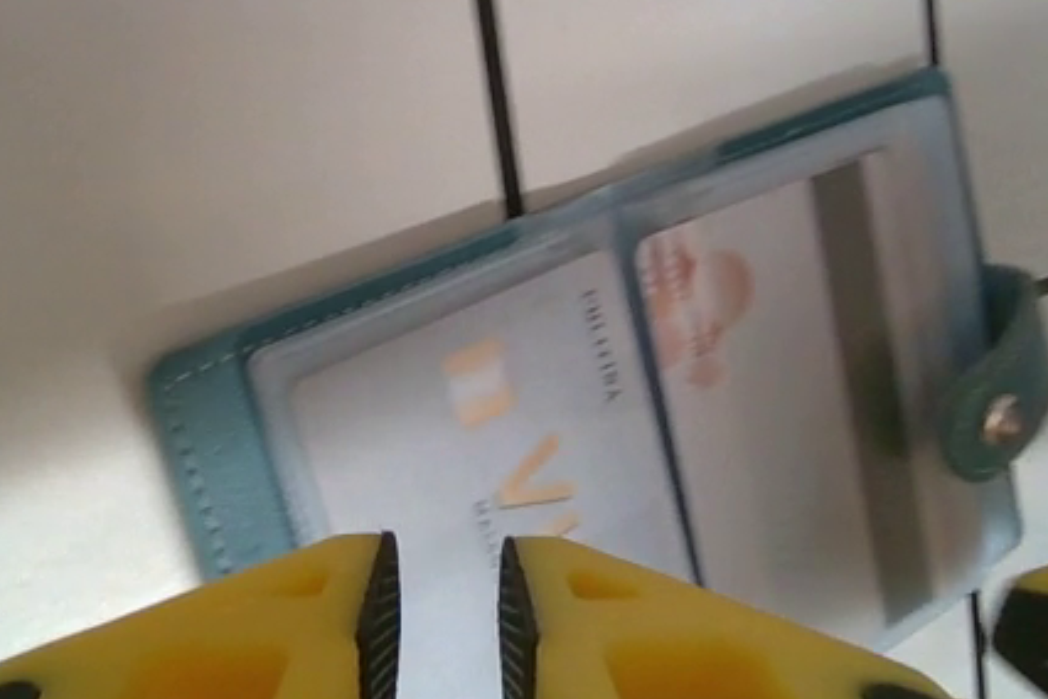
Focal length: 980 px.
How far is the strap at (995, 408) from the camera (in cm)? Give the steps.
Real size ≈ 4.0 cm
Edge pixels: (972, 480), (1035, 284)
Size in the image = √((1035 − 972)² + (480 − 284)²) = 206 px
Distance from the camera = focal length × real size / size in the image = 980 × 4.0 / 206 = 19.0 cm
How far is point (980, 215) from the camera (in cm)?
20.1
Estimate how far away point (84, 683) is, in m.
0.063
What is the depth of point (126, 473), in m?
0.127
